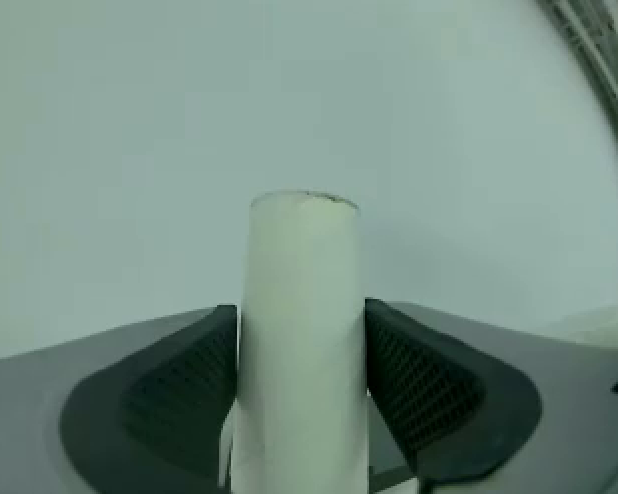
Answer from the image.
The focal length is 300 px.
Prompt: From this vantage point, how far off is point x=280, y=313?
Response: 112 mm

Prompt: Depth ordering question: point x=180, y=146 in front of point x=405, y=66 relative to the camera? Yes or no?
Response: yes

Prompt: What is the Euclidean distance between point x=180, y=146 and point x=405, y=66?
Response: 308 mm

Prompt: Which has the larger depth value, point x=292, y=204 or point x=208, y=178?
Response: point x=208, y=178

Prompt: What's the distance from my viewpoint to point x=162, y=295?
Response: 196 mm

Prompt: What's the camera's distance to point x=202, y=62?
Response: 206 mm

